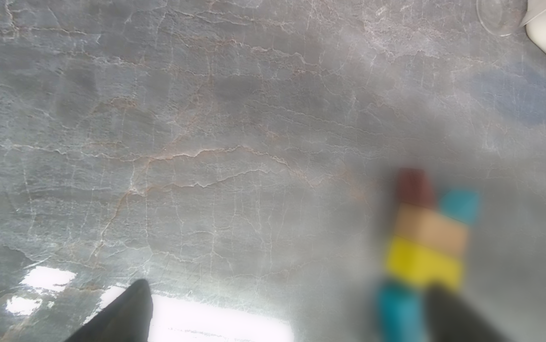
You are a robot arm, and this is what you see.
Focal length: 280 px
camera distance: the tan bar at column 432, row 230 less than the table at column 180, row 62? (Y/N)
N
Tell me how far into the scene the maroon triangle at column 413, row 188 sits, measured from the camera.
24.8 centimetres
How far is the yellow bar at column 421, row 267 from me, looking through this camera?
24.5 centimetres
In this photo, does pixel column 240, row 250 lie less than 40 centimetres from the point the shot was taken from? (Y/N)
Y
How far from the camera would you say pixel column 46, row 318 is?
18.7 centimetres
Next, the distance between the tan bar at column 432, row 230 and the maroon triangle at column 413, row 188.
3.7 centimetres
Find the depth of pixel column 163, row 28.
19.2 centimetres
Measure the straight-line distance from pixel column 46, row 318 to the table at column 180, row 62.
17.2 centimetres
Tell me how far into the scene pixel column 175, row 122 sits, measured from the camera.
20.0 centimetres
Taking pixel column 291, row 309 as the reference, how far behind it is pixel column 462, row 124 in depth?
5.2 centimetres
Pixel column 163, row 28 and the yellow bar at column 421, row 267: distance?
27.1 centimetres
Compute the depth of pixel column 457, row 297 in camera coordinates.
8.4 centimetres
